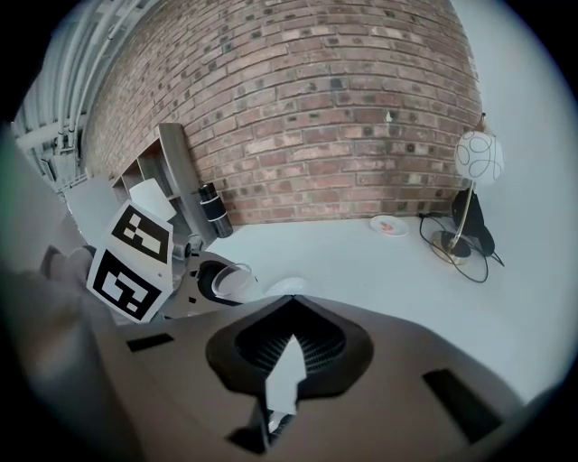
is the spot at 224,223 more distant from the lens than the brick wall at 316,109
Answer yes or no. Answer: Yes.
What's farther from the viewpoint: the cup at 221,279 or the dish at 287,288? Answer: The dish lies farther out.
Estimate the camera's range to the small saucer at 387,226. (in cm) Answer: The depth is 45.9 cm.
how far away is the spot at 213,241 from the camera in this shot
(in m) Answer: Maybe 0.630 m.
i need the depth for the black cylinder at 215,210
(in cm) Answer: That's 52.8 cm.
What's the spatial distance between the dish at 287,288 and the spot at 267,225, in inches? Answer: Straight line: 14.7 in.
